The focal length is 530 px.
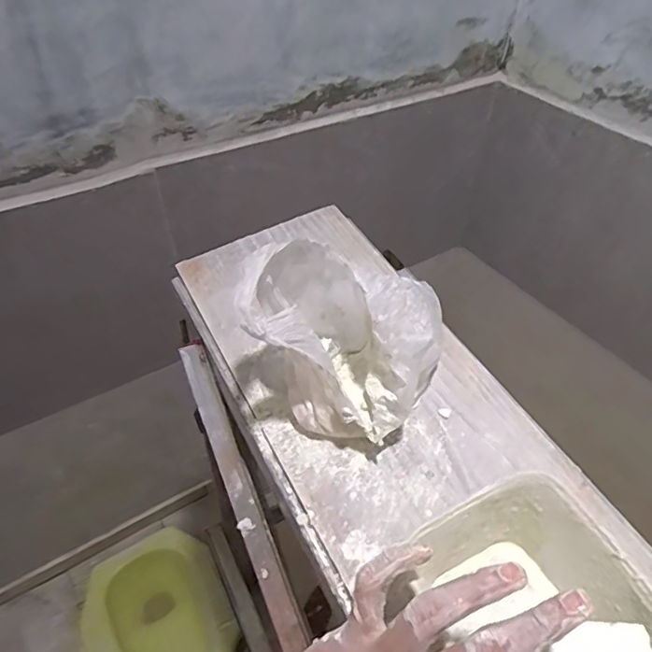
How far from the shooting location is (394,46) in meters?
1.04

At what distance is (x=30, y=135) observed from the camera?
79.2 cm

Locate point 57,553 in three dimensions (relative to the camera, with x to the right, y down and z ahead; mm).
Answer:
(-685, 580, 1353)

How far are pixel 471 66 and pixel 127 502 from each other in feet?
4.44

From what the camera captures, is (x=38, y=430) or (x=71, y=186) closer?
(x=71, y=186)

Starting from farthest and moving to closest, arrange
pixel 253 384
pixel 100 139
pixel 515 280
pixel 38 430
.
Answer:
pixel 515 280 → pixel 38 430 → pixel 100 139 → pixel 253 384

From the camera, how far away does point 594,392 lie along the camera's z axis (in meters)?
1.26

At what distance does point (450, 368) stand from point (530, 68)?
3.120 feet

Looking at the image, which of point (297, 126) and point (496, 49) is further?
point (496, 49)

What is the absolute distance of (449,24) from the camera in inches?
42.21

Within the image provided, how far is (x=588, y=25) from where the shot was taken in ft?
3.37

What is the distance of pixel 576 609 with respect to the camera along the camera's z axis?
246 millimetres

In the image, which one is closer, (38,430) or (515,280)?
(38,430)

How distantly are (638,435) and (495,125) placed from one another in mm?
770

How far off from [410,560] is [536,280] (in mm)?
1135

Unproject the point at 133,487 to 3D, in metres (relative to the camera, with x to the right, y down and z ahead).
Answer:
(-0.507, 0.424, 1.396)

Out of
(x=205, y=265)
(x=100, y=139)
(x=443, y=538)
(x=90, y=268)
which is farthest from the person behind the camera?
(x=90, y=268)

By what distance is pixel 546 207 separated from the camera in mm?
1209

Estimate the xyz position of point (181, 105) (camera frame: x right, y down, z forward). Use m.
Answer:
(-0.240, -0.368, 0.884)

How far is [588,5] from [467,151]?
359 millimetres

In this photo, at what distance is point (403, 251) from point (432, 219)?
11.1 centimetres

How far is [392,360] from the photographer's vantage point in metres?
0.40

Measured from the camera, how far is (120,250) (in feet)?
3.36
